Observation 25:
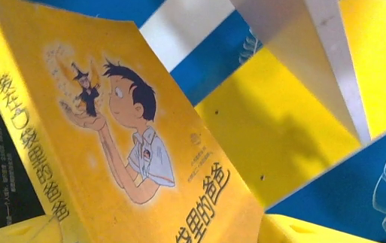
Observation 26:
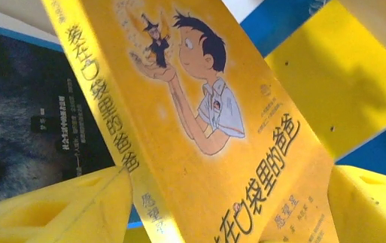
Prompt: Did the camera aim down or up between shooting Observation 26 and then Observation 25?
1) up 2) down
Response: 1

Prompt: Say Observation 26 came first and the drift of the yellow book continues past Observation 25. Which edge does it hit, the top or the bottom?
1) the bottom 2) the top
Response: 1

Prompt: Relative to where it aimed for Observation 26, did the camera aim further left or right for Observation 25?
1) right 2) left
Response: 1

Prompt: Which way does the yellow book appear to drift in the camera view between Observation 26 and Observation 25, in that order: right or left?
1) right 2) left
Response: 2

